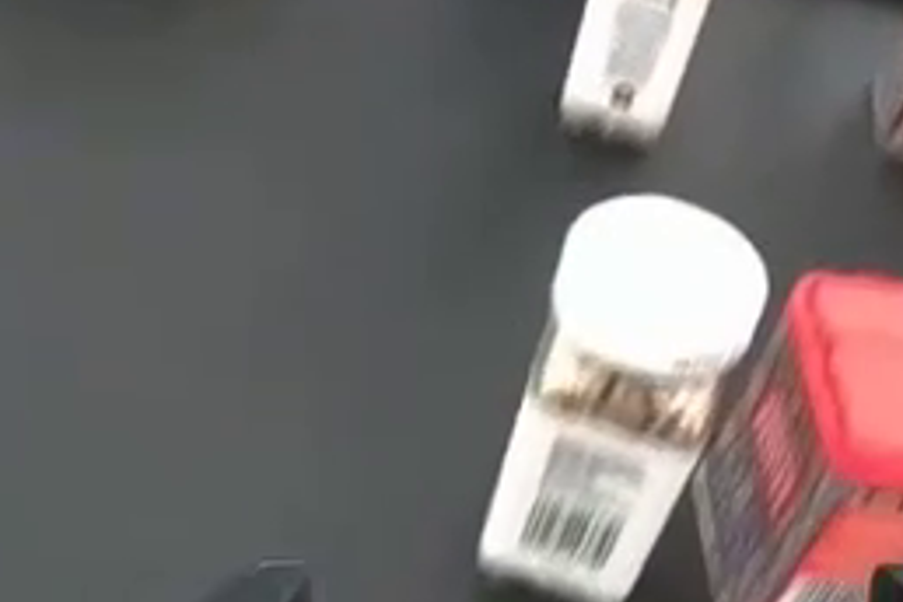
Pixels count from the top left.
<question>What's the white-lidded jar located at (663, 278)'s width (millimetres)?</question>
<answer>roughly 41 mm</answer>
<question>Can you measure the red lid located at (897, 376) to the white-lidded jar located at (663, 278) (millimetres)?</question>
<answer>About 71 mm.</answer>
